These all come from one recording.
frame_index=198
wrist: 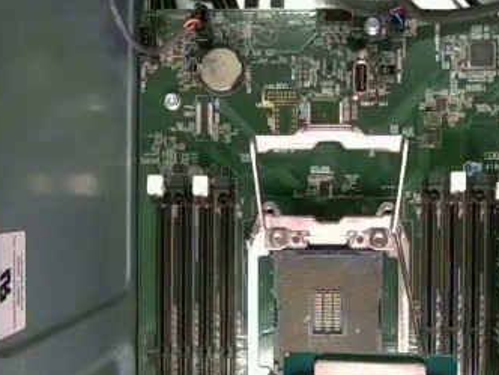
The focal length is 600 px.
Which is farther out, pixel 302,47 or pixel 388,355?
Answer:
pixel 302,47
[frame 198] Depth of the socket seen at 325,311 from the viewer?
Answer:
27.4 cm
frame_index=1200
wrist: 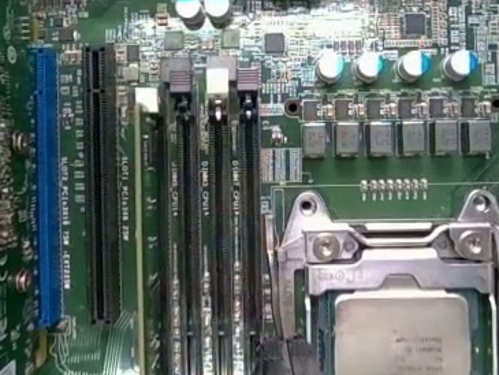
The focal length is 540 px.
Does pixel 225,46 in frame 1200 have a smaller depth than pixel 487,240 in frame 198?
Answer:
yep
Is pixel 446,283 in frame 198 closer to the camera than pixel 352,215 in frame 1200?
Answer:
nope
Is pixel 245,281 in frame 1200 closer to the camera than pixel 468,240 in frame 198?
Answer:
yep
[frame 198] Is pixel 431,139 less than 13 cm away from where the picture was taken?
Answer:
nope
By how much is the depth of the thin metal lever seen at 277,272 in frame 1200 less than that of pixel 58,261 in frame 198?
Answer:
3.2 cm
